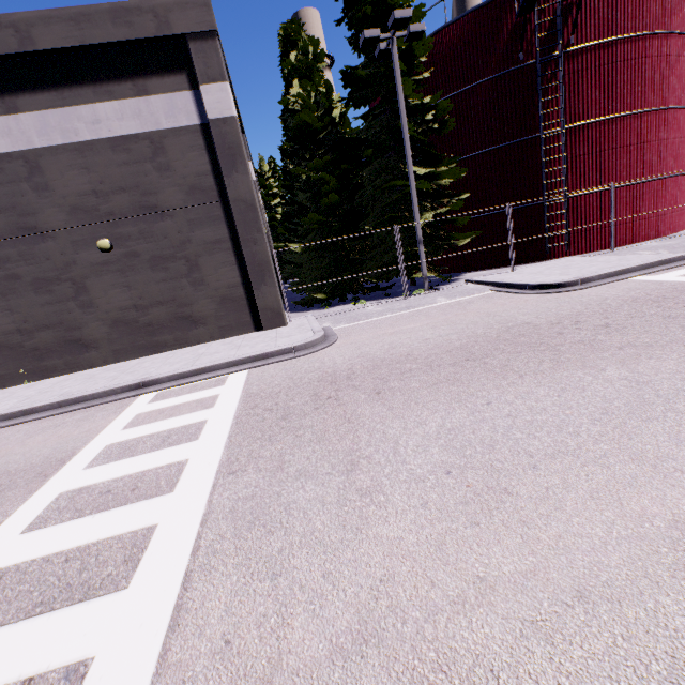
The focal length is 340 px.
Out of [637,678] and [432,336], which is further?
[432,336]

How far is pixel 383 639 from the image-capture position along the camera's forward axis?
2328 mm

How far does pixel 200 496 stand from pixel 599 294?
36.6ft

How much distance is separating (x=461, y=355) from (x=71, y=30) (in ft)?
49.0

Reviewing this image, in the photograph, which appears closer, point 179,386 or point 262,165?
point 179,386

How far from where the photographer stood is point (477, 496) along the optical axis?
11.1ft

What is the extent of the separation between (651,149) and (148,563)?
2444 centimetres

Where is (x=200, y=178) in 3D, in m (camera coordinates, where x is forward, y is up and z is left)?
(12.14, 5.82, 5.03)

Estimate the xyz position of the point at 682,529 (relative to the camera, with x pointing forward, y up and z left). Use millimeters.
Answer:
(2660, -1451, -2639)

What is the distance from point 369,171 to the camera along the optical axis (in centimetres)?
1586

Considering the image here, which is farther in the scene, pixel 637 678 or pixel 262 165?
pixel 262 165

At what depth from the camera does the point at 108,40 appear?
10.6 m

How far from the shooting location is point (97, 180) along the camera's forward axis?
458 inches

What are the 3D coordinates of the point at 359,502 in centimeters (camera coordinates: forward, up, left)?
(364, -170, -18)

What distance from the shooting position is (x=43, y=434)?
771 cm

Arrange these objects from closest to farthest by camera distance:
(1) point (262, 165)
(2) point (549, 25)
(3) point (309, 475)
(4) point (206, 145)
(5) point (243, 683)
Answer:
(5) point (243, 683)
(3) point (309, 475)
(4) point (206, 145)
(2) point (549, 25)
(1) point (262, 165)

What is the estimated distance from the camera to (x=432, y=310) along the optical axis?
12.1m

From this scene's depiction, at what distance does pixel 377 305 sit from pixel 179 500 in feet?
38.4

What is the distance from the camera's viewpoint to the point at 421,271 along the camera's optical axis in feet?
53.3

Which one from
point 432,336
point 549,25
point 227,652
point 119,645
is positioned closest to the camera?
point 227,652

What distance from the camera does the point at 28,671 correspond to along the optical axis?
2.59 m

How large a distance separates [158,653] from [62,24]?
16.0 metres

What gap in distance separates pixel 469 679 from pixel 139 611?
2633 millimetres
